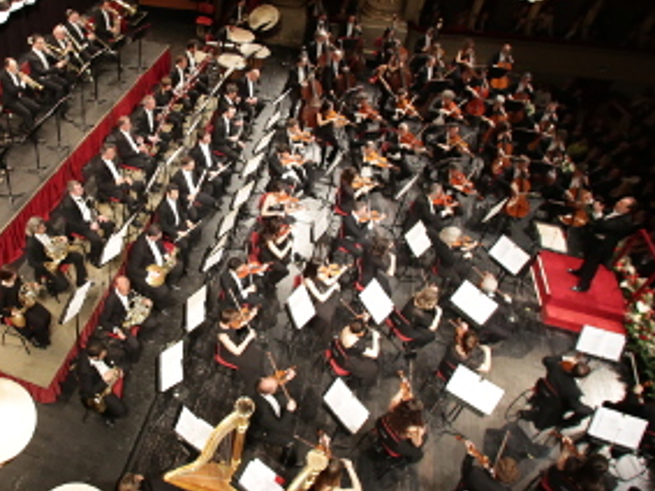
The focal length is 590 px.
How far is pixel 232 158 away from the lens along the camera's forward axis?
10.1 metres

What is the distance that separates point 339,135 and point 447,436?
5.89 m

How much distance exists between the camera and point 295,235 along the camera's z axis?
9840 millimetres

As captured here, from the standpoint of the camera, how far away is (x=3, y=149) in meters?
7.73

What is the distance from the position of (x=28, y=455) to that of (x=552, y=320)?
24.8 ft

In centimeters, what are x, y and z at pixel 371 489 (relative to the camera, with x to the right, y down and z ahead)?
(41, 270, 706)

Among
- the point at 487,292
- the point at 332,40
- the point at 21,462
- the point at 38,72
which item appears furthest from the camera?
the point at 332,40

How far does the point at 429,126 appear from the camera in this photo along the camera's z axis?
38.3 ft

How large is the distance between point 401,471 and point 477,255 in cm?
434

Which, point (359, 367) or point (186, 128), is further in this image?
point (186, 128)

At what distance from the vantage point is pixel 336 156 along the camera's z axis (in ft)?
37.7

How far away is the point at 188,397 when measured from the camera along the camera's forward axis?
719cm

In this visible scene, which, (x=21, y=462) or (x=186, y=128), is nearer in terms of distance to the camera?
(x=21, y=462)

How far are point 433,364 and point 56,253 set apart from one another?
5213 millimetres

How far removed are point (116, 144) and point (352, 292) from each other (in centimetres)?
433

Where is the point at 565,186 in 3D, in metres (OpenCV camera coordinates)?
(3.89, -1.05, 11.22)

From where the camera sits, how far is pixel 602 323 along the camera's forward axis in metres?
9.80

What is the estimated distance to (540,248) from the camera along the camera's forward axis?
1082cm

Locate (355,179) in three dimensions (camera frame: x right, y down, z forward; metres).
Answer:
(0.35, -1.01, 9.19)

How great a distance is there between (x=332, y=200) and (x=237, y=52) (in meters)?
4.24

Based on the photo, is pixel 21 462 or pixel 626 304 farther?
pixel 626 304

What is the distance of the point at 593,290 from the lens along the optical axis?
1026 cm

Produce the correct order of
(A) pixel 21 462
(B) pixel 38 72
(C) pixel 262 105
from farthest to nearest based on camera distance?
1. (C) pixel 262 105
2. (B) pixel 38 72
3. (A) pixel 21 462
